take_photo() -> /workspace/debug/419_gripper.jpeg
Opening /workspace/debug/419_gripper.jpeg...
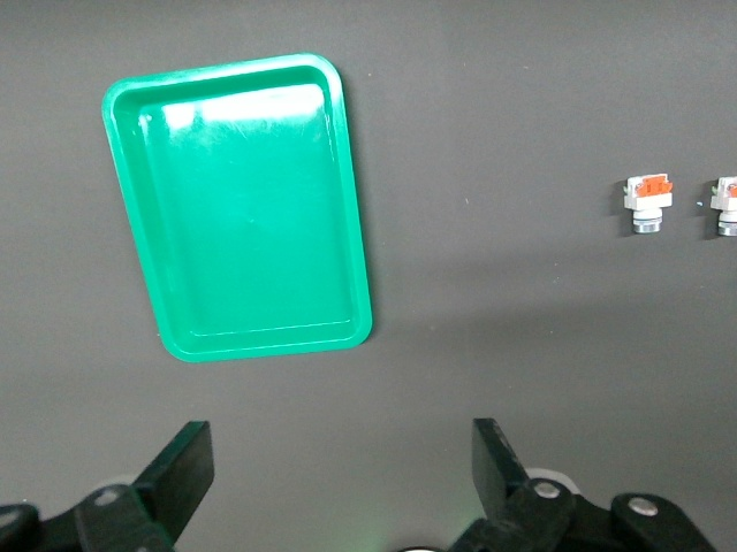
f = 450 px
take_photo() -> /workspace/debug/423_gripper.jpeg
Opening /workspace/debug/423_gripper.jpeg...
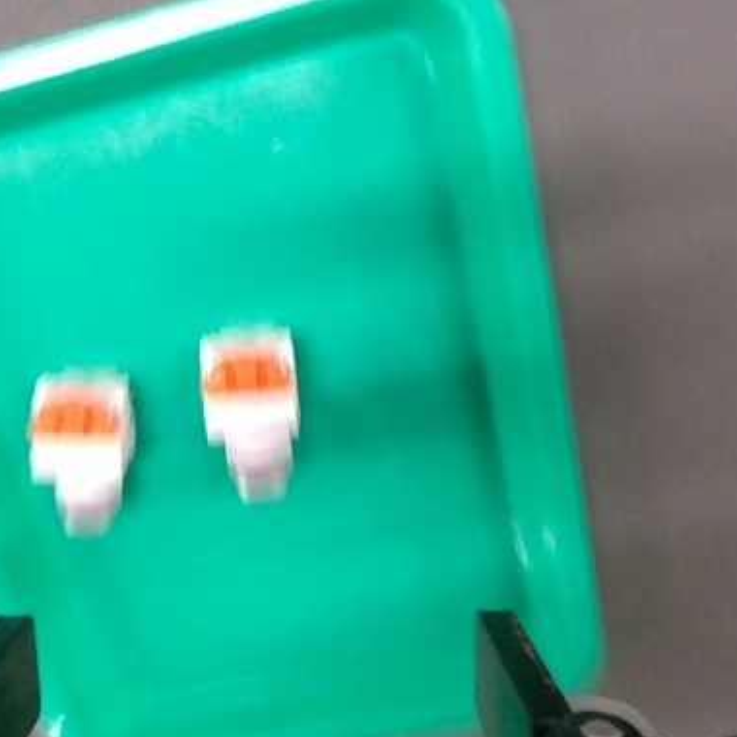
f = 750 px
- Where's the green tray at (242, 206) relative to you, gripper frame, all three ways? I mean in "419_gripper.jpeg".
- It needs 14.5 cm left, 11.8 cm up and 37.9 cm forward.
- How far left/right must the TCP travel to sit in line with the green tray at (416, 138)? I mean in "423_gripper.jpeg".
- 5.3 cm right, more or less.
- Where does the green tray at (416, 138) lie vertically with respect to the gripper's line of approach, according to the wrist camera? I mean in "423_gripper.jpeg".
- 14.5 cm up in the tool frame.
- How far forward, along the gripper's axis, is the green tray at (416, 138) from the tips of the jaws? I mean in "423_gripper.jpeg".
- Approximately 14.6 cm.
